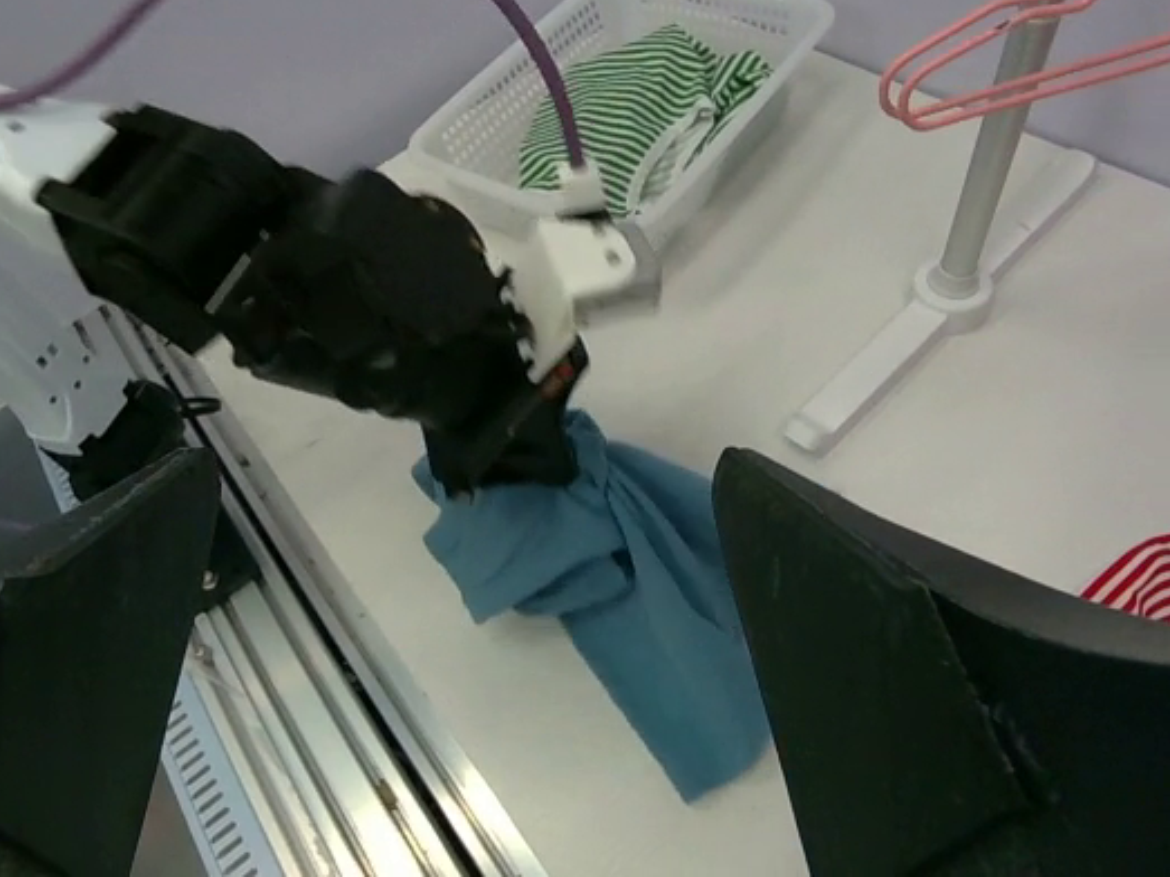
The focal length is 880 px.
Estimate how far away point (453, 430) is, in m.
0.424
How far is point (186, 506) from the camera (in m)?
0.133
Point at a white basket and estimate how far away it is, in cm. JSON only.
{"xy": [477, 128], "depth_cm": 84.4}
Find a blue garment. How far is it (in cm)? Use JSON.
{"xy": [611, 553], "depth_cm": 52.1}
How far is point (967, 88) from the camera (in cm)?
79.8
